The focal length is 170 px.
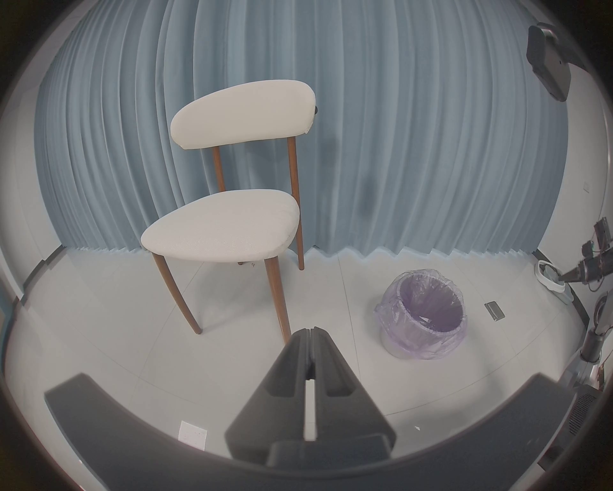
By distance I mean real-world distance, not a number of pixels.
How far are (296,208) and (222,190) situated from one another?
0.41 metres

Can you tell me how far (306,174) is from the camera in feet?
2.29

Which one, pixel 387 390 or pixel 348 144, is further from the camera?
pixel 348 144

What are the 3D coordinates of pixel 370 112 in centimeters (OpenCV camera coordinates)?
(27.2, -56.0, 55.2)

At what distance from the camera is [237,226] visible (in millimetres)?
322

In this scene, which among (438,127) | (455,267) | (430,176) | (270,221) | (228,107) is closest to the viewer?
(270,221)

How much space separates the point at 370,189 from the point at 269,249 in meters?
0.64

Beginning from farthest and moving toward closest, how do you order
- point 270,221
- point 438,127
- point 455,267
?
point 455,267 > point 438,127 > point 270,221

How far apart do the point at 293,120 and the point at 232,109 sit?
19.5 centimetres

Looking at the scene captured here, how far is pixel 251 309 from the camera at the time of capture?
65.5cm

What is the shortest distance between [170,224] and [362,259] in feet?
2.94

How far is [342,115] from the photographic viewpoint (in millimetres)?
515

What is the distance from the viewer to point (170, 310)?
0.60 metres

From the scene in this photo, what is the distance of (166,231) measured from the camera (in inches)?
12.29

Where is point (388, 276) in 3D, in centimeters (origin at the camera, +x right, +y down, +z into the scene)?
(43.1, 16.2, 80.5)

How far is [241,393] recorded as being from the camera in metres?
0.39

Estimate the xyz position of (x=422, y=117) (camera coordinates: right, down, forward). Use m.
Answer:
(0.516, -0.570, 0.521)

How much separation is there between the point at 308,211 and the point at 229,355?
27.72 inches

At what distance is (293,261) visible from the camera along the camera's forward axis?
0.91 metres

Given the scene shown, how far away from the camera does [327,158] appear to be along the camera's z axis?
0.66 metres

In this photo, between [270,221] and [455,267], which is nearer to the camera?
[270,221]

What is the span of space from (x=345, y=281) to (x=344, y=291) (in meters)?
0.06

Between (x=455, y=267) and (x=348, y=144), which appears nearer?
(x=348, y=144)
